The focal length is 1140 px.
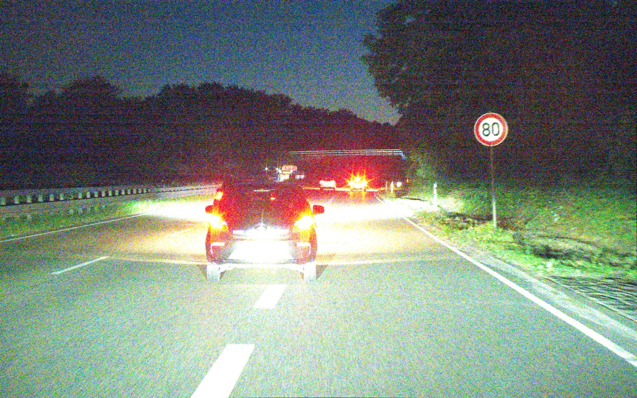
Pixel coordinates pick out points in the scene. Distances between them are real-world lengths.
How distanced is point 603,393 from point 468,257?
46.9ft

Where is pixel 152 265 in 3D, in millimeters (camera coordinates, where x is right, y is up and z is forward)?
(-2911, -1245, 20146)

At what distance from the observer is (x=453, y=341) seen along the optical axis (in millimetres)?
10818

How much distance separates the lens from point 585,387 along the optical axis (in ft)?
27.7

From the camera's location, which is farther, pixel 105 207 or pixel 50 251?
pixel 105 207

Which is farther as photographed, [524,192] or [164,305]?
[524,192]

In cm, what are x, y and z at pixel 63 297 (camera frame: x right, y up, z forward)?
(-326, -131, 1465)

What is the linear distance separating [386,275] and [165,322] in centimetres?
680

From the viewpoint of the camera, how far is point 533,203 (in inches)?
1496

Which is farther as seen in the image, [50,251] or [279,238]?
[50,251]

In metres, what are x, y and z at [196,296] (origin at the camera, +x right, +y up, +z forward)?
(-1.57, -1.32, 14.86)

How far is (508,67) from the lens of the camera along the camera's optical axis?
152ft

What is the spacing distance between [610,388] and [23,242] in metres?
20.2

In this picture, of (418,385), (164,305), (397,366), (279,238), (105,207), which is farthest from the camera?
(105,207)

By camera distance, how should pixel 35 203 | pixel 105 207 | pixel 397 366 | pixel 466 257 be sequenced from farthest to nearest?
pixel 105 207
pixel 35 203
pixel 466 257
pixel 397 366

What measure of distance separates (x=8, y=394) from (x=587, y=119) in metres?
25.1

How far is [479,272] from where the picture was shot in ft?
62.1

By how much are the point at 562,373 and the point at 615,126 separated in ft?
74.0

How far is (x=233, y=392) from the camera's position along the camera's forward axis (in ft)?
27.2

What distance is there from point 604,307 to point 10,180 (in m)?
24.5

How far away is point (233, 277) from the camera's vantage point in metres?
15.5

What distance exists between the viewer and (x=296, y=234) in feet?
50.6

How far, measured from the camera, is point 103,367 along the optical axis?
9294 millimetres
